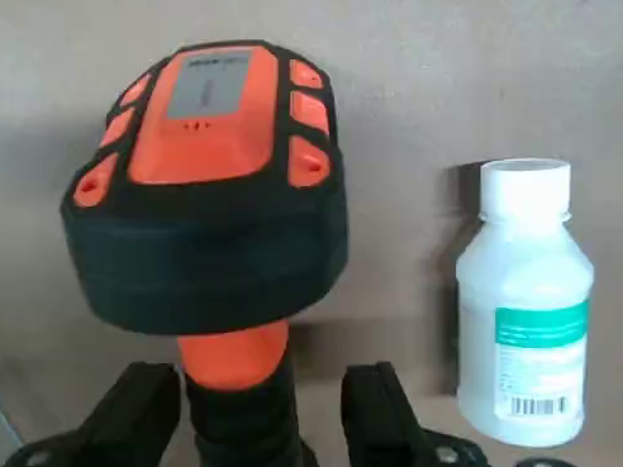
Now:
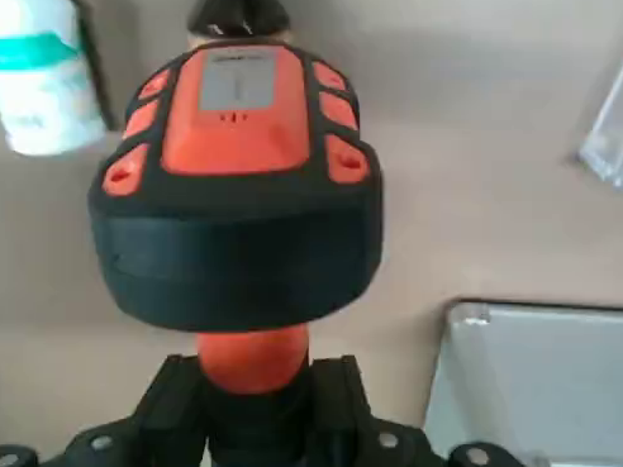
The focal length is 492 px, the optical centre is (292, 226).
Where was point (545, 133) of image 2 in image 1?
out of view
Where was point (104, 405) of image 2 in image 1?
out of view
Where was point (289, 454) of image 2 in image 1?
moved
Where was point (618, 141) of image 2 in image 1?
out of view
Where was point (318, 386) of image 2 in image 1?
on the gripper
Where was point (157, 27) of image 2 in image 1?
out of view
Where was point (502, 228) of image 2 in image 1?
out of view
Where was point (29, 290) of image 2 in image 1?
out of view
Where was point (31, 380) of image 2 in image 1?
out of view
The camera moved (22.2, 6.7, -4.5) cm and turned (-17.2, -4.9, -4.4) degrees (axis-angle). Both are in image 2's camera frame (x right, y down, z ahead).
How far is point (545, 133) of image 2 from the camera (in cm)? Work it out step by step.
In image 1: out of view, so can't triangulate
Estimated depth ~ 24.2 cm
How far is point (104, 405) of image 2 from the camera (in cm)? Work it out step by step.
In image 1: out of view, so can't triangulate
Estimated depth ~ 39.5 cm
